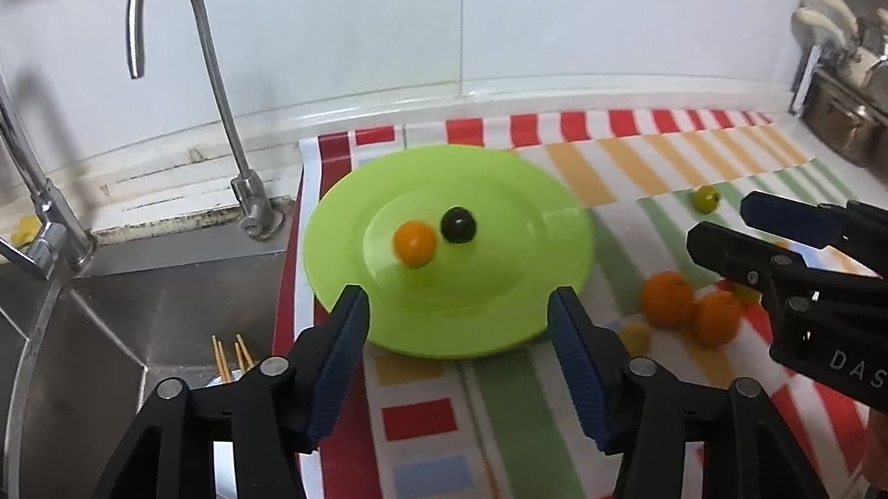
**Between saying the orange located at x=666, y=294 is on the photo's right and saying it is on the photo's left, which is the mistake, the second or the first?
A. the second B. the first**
A

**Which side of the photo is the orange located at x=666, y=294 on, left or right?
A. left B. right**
B

